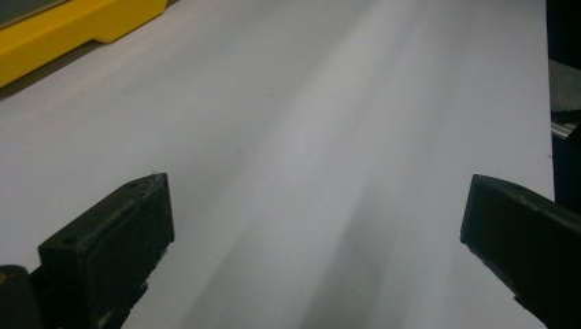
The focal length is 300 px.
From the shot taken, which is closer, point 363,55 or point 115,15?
point 115,15

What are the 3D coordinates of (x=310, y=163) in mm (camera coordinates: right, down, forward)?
(11, 0, 158)

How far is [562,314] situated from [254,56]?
19.3 cm

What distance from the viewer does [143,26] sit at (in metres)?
0.206

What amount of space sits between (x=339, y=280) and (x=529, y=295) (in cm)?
7.3

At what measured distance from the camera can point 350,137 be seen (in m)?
0.172

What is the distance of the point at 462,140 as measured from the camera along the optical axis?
182mm

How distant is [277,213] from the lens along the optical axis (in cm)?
14.0

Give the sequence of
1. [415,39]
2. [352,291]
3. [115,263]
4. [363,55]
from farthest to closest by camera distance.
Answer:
[415,39] > [363,55] > [352,291] > [115,263]

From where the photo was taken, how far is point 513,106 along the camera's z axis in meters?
0.208

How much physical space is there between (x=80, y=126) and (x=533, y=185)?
25.2 cm

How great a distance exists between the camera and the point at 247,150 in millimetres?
158

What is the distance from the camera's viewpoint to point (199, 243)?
12.8cm

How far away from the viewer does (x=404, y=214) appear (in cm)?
14.8

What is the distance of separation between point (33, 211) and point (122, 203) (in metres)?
0.092

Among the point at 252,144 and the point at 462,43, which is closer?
the point at 252,144

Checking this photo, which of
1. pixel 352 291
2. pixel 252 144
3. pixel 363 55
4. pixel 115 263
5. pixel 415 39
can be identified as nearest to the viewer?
pixel 115 263

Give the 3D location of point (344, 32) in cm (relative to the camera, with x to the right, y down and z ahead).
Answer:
(4.4, -10.4, 23.3)

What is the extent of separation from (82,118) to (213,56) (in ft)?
0.281

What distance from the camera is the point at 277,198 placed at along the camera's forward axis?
145mm

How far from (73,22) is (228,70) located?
0.087 metres

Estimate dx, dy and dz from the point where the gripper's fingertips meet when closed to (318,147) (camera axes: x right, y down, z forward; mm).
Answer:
(6, -16, 53)

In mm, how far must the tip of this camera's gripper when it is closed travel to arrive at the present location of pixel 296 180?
40

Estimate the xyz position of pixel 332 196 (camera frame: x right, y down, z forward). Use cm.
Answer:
(2.2, 1.6, 14.9)

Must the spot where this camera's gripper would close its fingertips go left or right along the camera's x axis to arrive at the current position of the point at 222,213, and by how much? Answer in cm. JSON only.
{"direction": "left", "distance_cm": 4.1}

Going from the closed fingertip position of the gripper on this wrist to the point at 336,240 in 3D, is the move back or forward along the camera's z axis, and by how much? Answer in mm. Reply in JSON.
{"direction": "forward", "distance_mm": 24}

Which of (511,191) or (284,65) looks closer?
(511,191)
